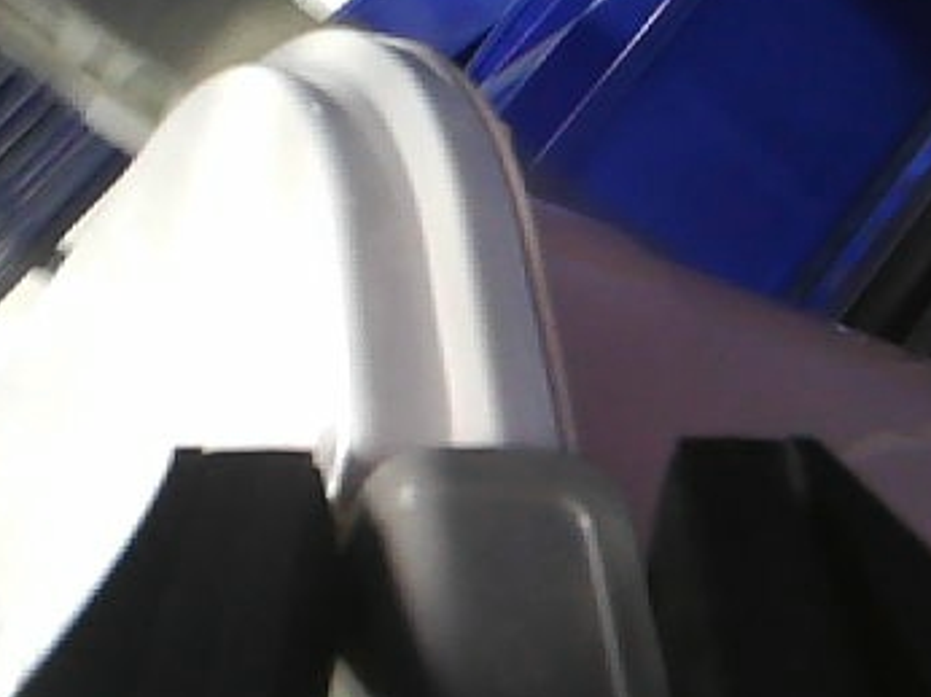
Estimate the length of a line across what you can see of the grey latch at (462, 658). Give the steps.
True size ≈ 2.5 cm
Endpoints: (348, 662), (660, 653)
Size in pixels = √((660 - 348)² + (662 - 653)²) = 312 px
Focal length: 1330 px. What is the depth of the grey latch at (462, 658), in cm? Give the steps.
Depth = focal length · true size / size in pixels = 1330 · 2.5 / 312 = 10.7 cm
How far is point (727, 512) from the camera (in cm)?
10.0
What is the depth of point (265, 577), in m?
0.092
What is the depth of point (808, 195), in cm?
85.8
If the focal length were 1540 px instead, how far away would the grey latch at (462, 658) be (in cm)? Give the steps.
Depth = focal length · true size / size in pixels = 1540 · 2.5 / 312 = 12.3 cm
